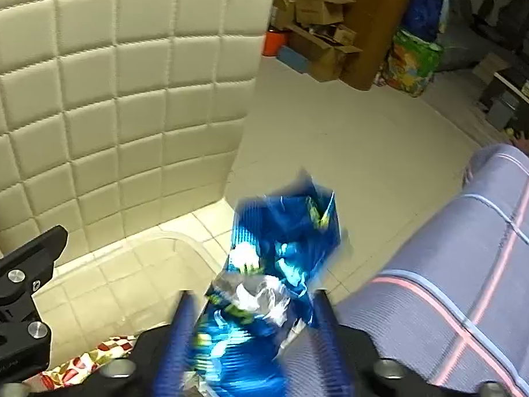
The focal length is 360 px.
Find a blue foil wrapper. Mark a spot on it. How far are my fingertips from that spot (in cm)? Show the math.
Where the fingertips would meet: at (255, 315), depth ≈ 12.9 cm
Blue foil wrapper: at (283, 236), depth ≈ 11.1 cm
Forward = object depth − fingertip depth = 11.1 − 12.9 = -1.8 cm
Right of the fingertips ≈ 0.8 cm
Down from the fingertips ≈ -3.0 cm
Straight-line distance = √(forward² + right² + down²) = √((-1.8)² + 0.8² + (-3.0)²) = 3.6 cm
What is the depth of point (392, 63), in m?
2.217
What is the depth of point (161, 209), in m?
0.556
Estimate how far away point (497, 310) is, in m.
0.219
